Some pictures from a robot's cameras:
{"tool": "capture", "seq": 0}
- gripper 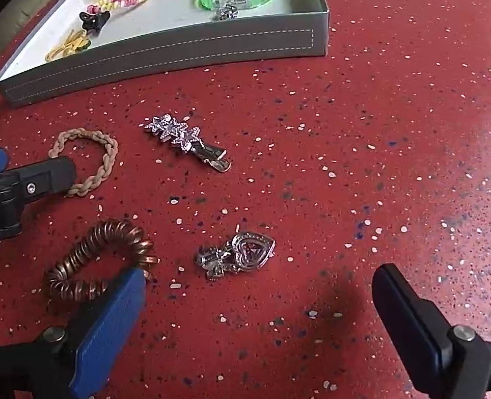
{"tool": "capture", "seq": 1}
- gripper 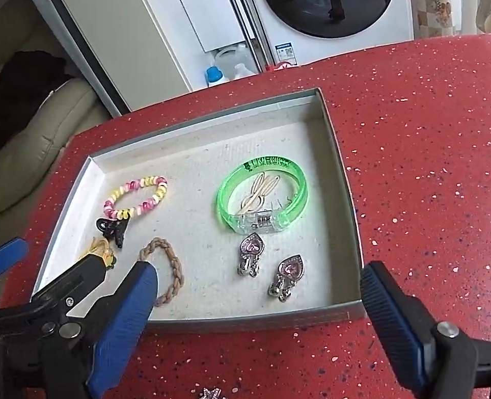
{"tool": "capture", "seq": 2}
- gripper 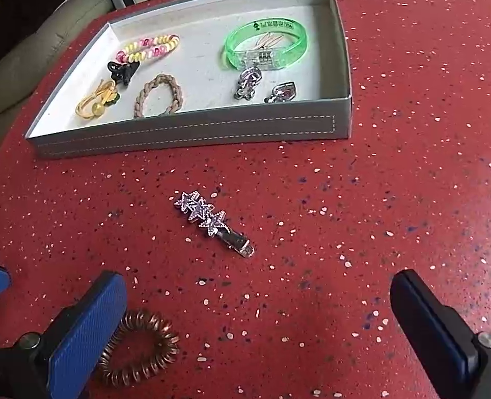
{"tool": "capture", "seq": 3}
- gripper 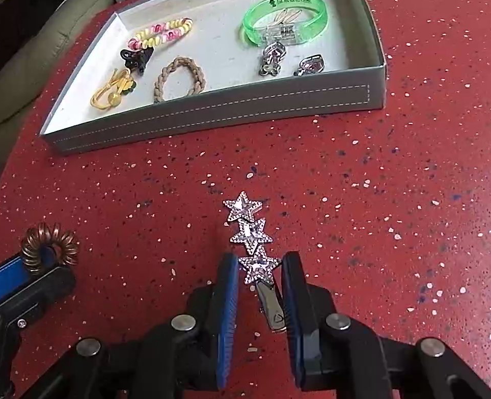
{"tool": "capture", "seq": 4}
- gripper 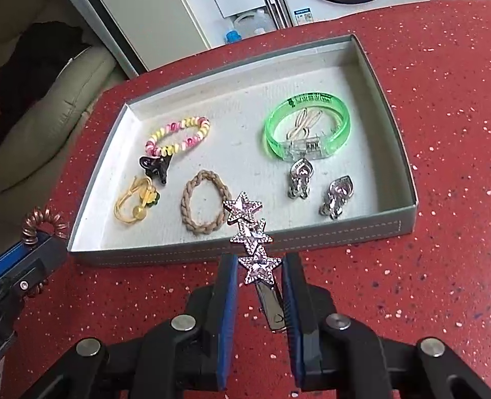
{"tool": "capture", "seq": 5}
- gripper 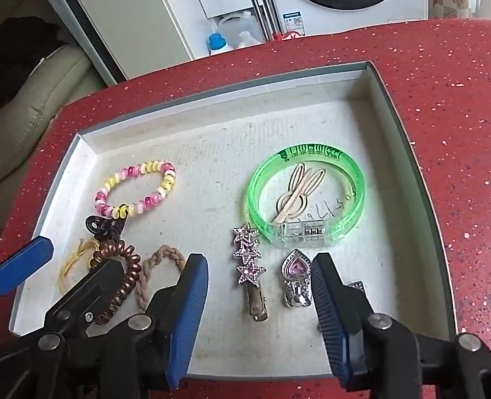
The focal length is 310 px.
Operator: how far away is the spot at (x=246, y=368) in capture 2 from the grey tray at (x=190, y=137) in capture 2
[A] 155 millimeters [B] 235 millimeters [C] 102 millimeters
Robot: [A]
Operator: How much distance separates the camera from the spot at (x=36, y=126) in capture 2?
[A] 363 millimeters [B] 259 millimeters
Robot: [B]
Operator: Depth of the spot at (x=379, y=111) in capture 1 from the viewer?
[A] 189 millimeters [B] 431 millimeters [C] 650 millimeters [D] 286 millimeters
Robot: [D]
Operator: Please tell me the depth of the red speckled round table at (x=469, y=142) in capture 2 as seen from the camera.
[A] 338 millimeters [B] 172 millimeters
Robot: [B]
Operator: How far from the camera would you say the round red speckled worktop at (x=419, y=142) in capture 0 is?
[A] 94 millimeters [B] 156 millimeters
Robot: [B]
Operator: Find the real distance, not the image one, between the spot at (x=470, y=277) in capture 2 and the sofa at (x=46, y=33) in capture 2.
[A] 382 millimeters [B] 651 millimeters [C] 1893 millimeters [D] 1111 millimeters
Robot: [D]
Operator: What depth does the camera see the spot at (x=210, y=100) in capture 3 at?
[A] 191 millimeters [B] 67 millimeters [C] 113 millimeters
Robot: [A]
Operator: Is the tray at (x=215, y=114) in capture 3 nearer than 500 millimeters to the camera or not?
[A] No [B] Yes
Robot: [B]
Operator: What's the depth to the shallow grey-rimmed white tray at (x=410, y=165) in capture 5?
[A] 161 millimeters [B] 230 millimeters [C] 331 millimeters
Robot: [A]
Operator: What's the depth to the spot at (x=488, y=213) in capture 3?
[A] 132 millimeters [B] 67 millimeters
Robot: [A]
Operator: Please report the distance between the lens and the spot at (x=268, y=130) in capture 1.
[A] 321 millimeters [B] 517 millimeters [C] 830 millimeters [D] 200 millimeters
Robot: [A]
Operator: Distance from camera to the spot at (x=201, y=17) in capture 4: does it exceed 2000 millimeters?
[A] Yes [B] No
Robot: [B]
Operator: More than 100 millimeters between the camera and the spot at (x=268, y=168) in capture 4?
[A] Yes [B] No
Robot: [A]
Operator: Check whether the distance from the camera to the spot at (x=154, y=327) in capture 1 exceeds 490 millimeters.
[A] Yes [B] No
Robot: [B]
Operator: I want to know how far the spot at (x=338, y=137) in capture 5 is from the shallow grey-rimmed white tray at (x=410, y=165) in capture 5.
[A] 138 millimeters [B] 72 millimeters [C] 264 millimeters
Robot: [B]
